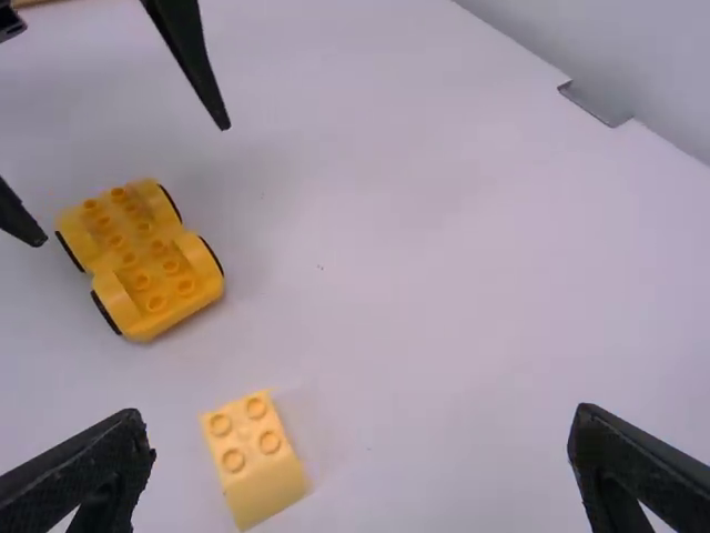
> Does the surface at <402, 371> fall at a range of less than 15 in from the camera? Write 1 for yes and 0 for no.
1
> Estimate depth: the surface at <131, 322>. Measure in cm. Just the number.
20.9
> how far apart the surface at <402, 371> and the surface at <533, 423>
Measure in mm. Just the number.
71
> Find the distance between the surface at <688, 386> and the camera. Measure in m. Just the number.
0.238
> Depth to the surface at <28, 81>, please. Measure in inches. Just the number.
13.3
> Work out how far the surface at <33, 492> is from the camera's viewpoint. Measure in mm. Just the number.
63
